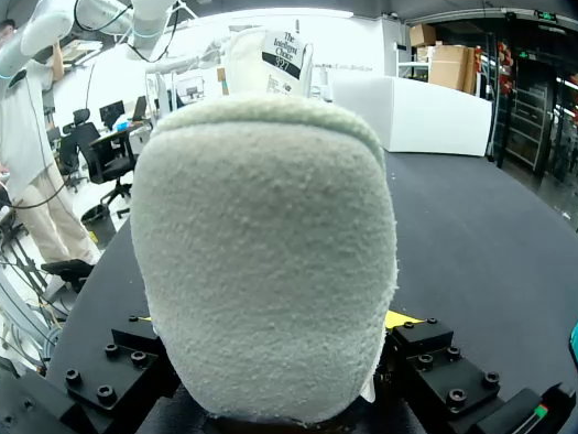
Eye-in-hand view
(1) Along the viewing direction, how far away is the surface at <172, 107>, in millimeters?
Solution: 1761 mm
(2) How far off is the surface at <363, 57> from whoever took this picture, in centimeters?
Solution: 366.7 cm
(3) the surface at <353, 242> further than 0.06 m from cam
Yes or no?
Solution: no
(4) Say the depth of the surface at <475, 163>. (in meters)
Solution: 0.372 m
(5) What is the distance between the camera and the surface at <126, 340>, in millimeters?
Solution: 58 mm
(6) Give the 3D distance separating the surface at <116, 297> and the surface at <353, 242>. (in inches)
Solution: 7.3 in
